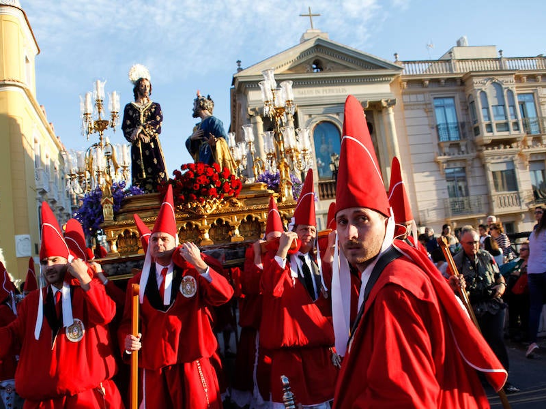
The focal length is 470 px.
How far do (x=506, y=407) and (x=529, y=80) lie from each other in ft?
94.3

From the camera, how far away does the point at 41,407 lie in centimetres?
350

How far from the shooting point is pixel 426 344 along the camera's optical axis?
1.77 metres

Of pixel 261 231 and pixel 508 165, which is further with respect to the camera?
pixel 508 165

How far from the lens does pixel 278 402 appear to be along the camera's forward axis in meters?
4.23

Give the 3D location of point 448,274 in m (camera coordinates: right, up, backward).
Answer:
(2.14, -0.86, -5.72)

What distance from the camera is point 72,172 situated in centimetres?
680

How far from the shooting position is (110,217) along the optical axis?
19.6 feet

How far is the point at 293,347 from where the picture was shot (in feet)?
14.1

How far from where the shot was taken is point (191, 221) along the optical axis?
6.08 metres

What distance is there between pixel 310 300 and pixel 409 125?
72.7ft

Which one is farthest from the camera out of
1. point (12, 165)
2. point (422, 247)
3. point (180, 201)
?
point (12, 165)

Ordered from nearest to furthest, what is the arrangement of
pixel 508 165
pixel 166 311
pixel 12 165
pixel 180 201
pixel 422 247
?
pixel 166 311, pixel 422 247, pixel 180 201, pixel 12 165, pixel 508 165

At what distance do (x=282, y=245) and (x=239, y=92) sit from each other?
66.9 feet

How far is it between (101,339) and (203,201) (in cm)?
250

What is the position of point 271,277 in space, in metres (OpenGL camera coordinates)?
(-0.01, -0.68, -4.36)

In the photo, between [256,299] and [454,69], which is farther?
[454,69]

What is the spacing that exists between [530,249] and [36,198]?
23703mm

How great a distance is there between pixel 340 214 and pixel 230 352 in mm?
4418

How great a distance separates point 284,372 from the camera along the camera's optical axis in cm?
425

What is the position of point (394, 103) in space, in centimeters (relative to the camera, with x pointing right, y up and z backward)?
(617, 513, -2376)

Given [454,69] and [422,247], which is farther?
[454,69]

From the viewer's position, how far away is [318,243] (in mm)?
5195
